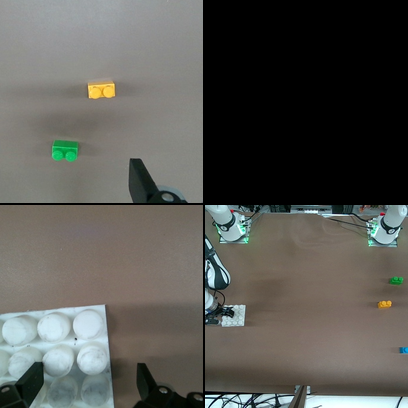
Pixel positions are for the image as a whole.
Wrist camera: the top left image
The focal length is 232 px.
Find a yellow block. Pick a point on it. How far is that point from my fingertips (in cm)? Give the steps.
Where the fingertips would meet: at (62, 163), depth ≈ 16.4 cm
Yellow block: at (101, 90), depth ≈ 54.1 cm
Ahead = object depth - fingertip depth = 54.1 - 16.4 = 37.7 cm
Right of the fingertips ≈ 6.8 cm
Down from the fingertips ≈ -3.0 cm
Straight-line distance = √(ahead² + right² + down²) = √(37.7² + 6.8² + (-3.0)²) = 38.4 cm
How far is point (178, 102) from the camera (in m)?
0.586
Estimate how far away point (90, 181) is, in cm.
62.7
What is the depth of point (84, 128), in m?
0.601
